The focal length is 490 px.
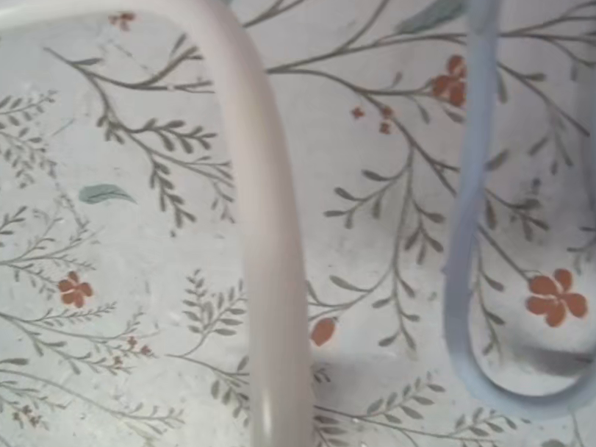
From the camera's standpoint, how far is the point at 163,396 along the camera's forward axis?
0.639 ft

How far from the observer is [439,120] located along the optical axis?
0.173 meters

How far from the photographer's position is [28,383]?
0.204m

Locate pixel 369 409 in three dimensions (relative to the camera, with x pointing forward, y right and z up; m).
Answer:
(0.182, 0.026, -0.065)

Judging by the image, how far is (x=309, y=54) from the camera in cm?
17.9

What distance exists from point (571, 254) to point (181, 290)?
0.140 meters

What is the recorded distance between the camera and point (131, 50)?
18.9 centimetres

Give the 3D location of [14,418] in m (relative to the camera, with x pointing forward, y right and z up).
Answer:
(0.206, -0.123, -0.079)

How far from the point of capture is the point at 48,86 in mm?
195

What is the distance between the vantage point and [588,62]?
16.5 centimetres

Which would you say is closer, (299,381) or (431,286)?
(299,381)

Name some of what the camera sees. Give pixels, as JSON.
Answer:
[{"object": "cord", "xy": [270, 207]}]

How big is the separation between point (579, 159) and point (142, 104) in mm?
156

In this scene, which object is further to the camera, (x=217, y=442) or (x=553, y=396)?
(x=217, y=442)

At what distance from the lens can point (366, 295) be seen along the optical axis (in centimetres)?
18.0

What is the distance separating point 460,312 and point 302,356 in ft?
0.368

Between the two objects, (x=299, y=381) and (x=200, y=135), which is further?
(x=200, y=135)

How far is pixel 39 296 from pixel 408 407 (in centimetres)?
15.4
